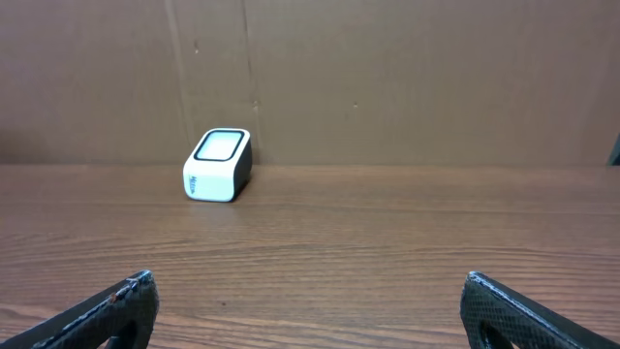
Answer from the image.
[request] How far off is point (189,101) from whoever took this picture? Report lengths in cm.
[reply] 62.4 centimeters
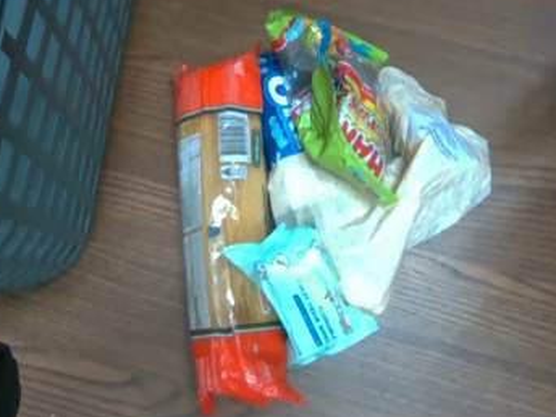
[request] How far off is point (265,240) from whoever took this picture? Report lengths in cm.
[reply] 40.2 centimeters
